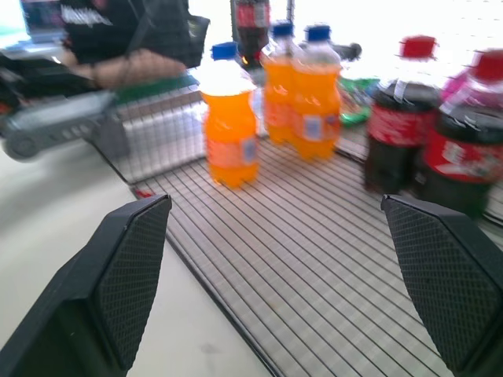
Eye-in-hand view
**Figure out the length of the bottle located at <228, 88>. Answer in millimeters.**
It's 161 mm long.

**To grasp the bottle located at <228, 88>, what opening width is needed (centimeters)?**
I'd estimate 5 cm.

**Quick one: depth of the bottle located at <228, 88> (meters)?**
About 0.32 m from the camera.

